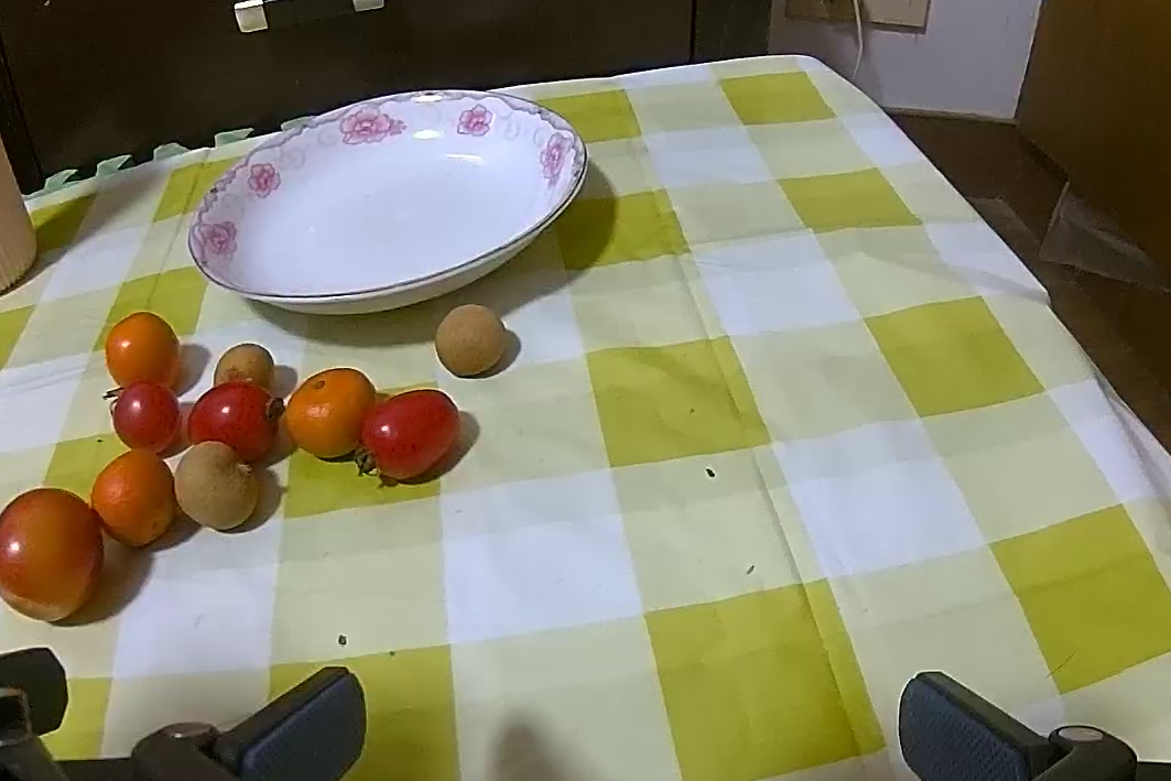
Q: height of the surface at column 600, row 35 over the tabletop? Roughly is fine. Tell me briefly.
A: Its height is 3 centimetres.
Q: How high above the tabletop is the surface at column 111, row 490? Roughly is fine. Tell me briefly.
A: It's 3 centimetres up.
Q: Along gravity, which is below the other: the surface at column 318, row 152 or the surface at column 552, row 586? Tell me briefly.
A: The surface at column 552, row 586 is lower.
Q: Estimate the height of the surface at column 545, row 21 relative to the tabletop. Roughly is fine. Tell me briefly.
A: Its height is 5 centimetres.
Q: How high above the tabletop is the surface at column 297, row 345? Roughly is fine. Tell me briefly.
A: Its height is 0 centimetres.
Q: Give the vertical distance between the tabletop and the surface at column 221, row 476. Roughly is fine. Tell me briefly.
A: Its height is 2 centimetres.
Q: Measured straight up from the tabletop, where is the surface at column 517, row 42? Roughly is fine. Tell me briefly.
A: It's 4 centimetres up.
